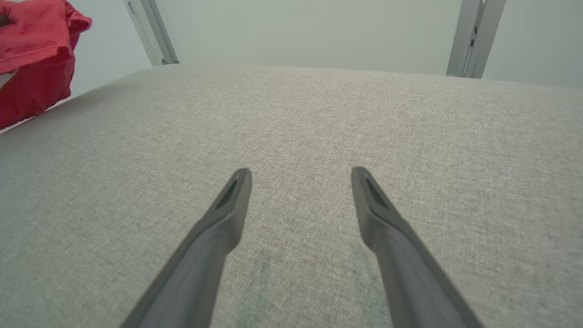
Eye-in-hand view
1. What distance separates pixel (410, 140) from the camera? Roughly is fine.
I'd estimate 19cm.
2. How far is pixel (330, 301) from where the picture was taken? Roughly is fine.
It's about 11cm away.
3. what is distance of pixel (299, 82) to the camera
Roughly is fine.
About 31cm.
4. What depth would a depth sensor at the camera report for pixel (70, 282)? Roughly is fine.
Somewhere near 14cm.
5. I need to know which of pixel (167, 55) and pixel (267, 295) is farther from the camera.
Pixel (167, 55), it's more distant.
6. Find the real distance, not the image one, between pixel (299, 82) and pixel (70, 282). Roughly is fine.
Roughly 27cm in a straight line.
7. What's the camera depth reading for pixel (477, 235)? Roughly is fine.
About 12cm from the camera.
